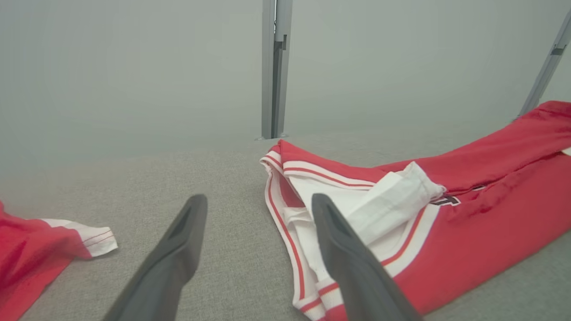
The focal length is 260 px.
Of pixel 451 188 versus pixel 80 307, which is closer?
pixel 80 307

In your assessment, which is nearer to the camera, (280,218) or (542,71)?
(280,218)

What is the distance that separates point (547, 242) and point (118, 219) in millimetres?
393

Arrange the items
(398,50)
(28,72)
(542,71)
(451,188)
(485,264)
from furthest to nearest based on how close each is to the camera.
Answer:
(542,71), (398,50), (28,72), (451,188), (485,264)

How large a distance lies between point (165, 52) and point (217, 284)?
56.5 centimetres

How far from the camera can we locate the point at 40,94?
529mm

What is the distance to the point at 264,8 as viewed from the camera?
2.029ft

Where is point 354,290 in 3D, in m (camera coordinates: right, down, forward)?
(0.018, 0.034, 0.068)

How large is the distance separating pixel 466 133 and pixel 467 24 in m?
0.501

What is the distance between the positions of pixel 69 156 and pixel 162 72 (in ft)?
1.030

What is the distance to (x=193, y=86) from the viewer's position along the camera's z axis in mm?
636

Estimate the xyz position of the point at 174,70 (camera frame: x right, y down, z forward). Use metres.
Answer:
(-0.256, -0.208, 0.606)

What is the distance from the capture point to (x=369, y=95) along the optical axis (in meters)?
0.816

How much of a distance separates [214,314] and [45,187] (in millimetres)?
281

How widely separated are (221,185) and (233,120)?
43.9 cm

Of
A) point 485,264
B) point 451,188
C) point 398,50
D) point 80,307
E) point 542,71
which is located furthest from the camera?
point 542,71

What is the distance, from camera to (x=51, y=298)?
161mm

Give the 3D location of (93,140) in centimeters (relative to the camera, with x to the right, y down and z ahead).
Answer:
(-46.8, -5.0, 60.8)

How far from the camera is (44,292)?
0.538 feet

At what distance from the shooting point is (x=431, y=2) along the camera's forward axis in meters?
0.741

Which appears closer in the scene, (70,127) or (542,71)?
(70,127)

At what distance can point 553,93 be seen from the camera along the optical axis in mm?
985

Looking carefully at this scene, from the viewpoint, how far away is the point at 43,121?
55.3 centimetres
